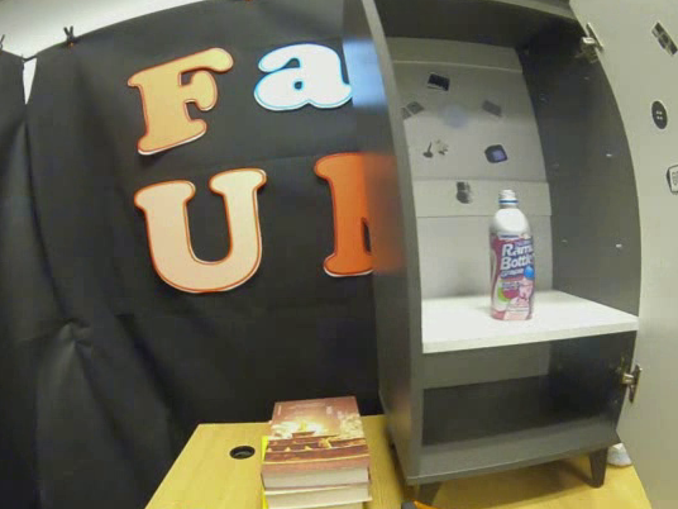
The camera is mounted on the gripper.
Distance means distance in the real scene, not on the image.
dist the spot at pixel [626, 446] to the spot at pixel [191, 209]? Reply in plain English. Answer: It comes to 99.3 centimeters.
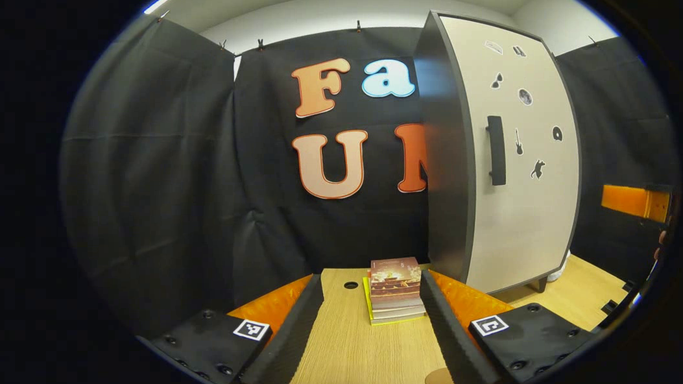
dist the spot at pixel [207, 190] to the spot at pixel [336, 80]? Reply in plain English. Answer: It comes to 73.7 centimeters.
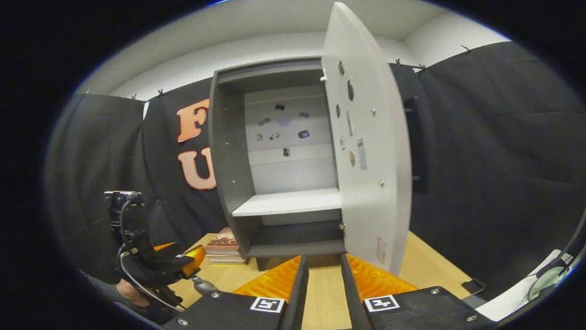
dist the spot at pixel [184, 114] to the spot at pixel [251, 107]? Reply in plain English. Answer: It comes to 50.2 centimeters.
